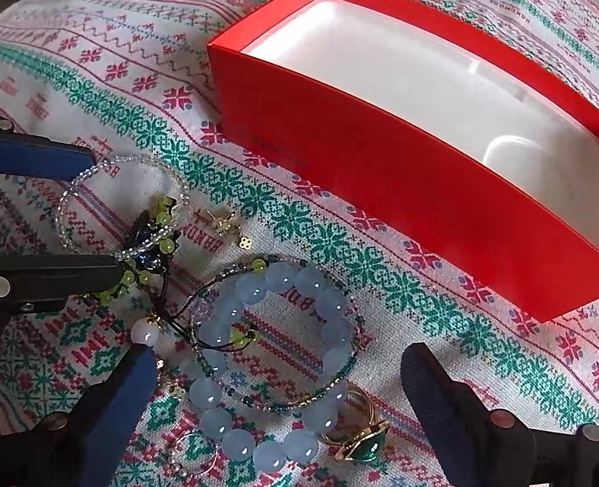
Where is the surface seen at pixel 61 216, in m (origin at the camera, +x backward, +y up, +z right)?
(-0.141, 0.014, -0.114)

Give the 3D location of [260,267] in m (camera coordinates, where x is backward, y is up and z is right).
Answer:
(-0.137, -0.009, -0.015)

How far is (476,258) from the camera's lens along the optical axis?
0.131 metres

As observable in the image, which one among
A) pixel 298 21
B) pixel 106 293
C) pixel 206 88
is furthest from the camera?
pixel 206 88

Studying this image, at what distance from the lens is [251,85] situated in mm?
126

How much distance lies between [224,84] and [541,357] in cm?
17.7

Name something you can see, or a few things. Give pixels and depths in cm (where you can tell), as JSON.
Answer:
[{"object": "green stone", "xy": [360, 441], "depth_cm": 10.1}, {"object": "red box", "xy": [407, 187], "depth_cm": 12.5}, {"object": "clear bead bracelet", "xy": [76, 187]}, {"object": "blue bead bracelet", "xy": [235, 439]}, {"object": "thin green bangle", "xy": [321, 393]}]

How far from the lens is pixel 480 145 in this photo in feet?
0.425

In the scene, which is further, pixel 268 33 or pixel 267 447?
pixel 268 33

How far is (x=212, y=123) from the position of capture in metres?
0.174

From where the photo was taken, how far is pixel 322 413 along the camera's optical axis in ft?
0.385

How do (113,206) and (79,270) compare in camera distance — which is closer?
(79,270)

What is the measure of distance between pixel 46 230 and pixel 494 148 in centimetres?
20.9

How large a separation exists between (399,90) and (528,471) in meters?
0.145

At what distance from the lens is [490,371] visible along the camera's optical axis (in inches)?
4.61

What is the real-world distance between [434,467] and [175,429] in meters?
0.098

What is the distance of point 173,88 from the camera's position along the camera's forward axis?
16.6 cm

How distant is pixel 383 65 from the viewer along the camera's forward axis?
145mm
